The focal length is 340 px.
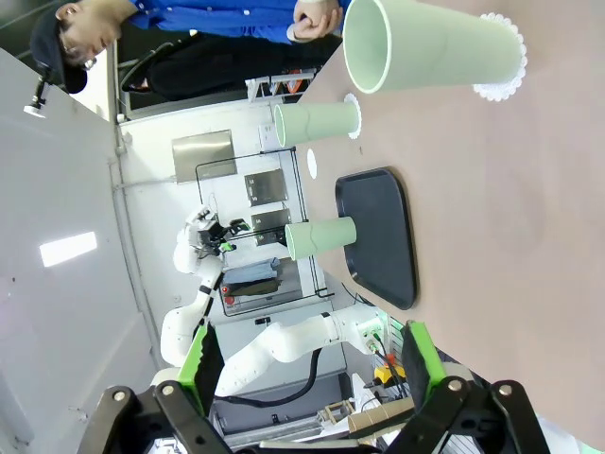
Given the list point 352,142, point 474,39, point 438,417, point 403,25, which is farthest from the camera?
point 352,142

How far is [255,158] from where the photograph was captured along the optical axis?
438.1 cm

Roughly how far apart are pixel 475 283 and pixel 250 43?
89.60 inches

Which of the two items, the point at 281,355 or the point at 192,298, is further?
the point at 192,298

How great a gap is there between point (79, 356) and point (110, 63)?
11.911 ft

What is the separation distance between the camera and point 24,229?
187.9 centimetres

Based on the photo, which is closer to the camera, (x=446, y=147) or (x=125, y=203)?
(x=446, y=147)

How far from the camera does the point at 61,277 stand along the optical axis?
2.31m

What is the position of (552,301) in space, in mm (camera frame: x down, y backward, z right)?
(66, -283, 251)

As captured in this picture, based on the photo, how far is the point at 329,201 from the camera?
98.9cm

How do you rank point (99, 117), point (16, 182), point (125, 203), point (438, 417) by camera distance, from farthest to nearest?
point (125, 203) > point (99, 117) > point (16, 182) > point (438, 417)

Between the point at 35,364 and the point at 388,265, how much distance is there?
2371 mm

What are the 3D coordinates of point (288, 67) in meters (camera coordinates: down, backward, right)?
(-1.311, -2.450, -0.140)

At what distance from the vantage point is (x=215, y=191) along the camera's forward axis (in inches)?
168.57

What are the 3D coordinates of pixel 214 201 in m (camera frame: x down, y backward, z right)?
(-0.440, -4.283, -1.190)

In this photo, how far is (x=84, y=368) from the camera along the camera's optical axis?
230.1cm

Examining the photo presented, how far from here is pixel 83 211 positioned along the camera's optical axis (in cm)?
290.3

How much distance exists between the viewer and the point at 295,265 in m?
4.57

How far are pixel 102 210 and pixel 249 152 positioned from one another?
6.540 ft

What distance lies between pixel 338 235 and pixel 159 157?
406.8 centimetres

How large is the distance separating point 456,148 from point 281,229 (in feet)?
13.33

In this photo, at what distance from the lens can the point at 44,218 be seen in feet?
7.19

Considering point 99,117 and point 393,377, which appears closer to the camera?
point 393,377
